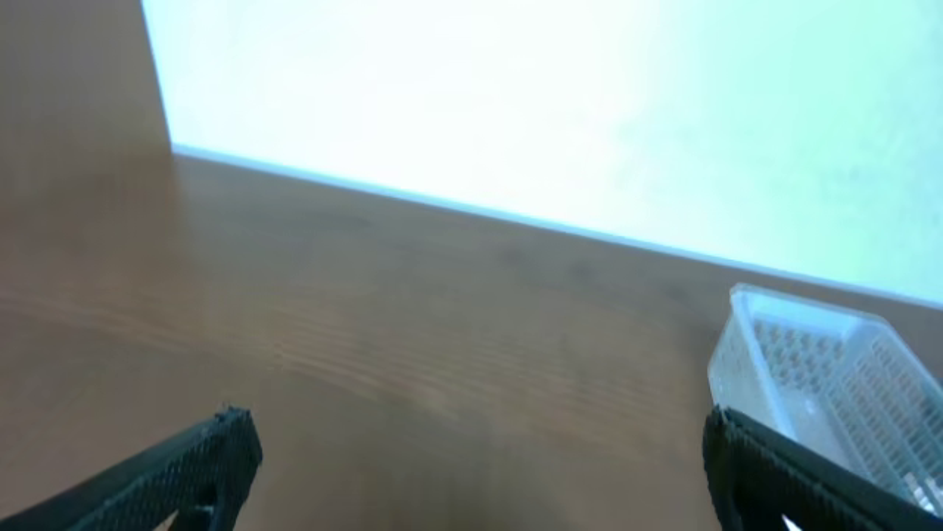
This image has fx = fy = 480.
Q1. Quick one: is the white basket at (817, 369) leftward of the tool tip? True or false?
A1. false

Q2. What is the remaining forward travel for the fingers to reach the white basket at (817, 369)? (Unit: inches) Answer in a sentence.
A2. Along where the gripper points, the separation between its tips and the white basket at (817, 369) is 10.4 inches.

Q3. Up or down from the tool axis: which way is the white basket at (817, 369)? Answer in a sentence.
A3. To aim directly at the white basket at (817, 369), the end effector must shift, in its own frame, down.

